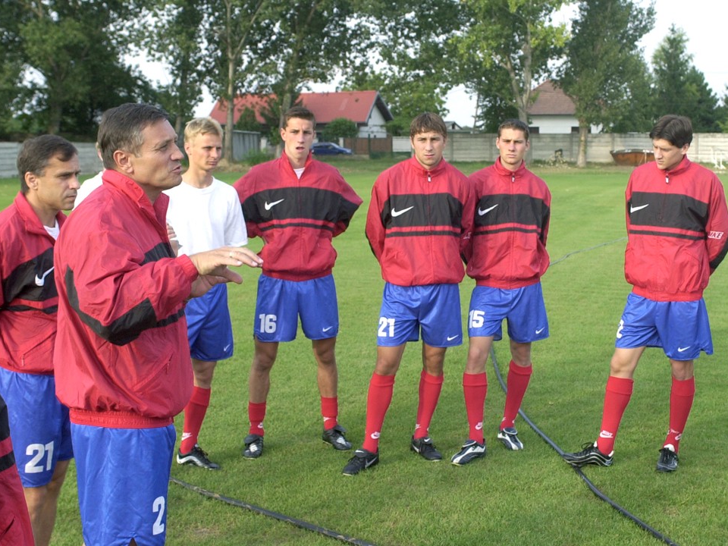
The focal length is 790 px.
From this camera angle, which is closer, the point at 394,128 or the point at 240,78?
the point at 240,78

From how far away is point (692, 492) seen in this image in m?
4.61

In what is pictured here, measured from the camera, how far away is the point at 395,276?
17.1ft

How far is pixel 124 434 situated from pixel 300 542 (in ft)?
5.13

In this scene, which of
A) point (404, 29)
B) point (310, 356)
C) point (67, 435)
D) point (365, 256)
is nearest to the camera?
point (67, 435)

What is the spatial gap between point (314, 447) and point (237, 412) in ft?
2.81

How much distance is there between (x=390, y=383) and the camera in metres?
5.29

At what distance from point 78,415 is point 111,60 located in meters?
44.5

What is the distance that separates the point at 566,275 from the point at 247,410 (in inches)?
284

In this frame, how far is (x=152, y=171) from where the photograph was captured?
9.06 feet

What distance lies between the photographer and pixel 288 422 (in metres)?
5.81

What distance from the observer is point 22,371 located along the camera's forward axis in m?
3.40

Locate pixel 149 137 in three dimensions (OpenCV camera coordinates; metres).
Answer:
(-0.75, -0.47, 2.73)

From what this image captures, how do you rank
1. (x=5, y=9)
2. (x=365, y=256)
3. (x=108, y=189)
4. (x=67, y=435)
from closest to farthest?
(x=108, y=189), (x=67, y=435), (x=365, y=256), (x=5, y=9)

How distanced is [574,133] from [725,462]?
154 ft

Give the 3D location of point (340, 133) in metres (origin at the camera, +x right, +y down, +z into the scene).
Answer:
(-1.69, -10.19, 57.65)

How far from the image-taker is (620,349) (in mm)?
5172

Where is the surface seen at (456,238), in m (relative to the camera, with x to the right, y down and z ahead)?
(0.62, -0.23, 5.30)

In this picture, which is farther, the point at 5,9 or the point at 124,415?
the point at 5,9

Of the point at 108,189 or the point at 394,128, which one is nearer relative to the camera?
the point at 108,189

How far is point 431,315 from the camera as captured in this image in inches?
206

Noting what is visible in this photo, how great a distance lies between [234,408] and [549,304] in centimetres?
511

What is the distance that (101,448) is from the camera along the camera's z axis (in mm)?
2763
